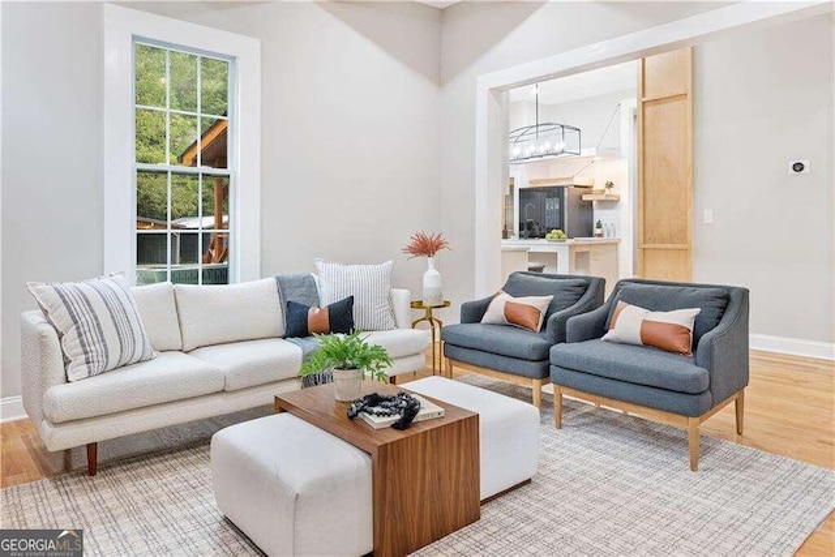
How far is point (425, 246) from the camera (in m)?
4.520
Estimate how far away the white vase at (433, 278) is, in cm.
439.8
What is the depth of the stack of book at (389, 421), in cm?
220.5
